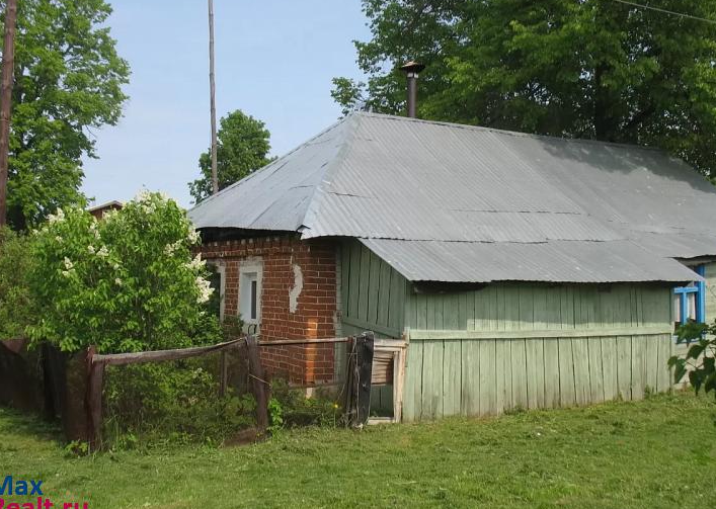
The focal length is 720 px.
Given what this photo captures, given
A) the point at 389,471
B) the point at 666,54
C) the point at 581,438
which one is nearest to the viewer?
the point at 389,471

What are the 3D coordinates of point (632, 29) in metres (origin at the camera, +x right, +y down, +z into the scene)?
(7.26, -5.94, 19.08)

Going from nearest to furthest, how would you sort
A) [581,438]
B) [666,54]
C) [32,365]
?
1. [581,438]
2. [32,365]
3. [666,54]

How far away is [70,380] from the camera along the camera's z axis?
301 inches

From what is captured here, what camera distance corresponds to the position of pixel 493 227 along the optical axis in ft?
37.0

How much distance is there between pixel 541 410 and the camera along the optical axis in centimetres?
976

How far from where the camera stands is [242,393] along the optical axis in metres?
8.05

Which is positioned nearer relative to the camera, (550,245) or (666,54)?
(550,245)

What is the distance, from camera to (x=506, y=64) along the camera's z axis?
69.0ft

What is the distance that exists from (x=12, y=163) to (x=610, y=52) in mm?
21151

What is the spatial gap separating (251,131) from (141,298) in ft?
101

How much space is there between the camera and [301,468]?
22.7 ft

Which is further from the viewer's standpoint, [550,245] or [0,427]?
[550,245]

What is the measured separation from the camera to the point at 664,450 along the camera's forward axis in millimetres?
7579

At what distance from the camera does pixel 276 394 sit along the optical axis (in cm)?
855

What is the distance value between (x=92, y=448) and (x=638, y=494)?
17.4 feet

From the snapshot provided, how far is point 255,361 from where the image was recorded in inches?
314

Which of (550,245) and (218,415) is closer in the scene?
(218,415)

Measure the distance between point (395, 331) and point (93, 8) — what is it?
90.0 feet

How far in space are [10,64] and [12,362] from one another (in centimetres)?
803

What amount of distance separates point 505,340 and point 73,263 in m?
5.53

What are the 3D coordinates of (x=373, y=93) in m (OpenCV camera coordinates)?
(0.55, -5.84, 26.12)

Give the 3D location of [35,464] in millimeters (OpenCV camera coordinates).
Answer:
(-3206, 2097, 7120)
